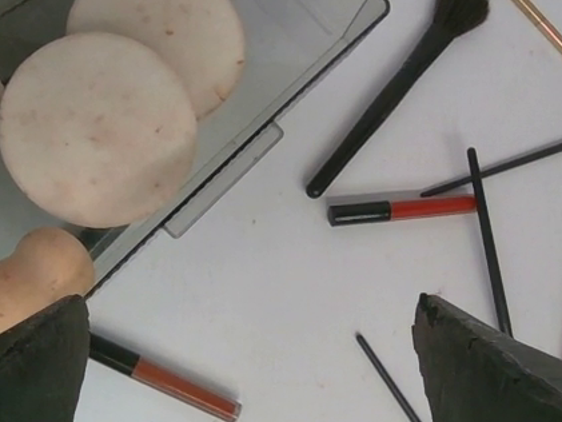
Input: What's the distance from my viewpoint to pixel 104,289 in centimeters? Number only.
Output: 32.4
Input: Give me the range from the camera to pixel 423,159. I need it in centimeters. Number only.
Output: 39.2
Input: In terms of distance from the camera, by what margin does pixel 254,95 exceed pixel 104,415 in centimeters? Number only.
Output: 5.2
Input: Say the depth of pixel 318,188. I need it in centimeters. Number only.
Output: 36.0
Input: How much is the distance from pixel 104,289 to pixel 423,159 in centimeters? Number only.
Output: 22.3
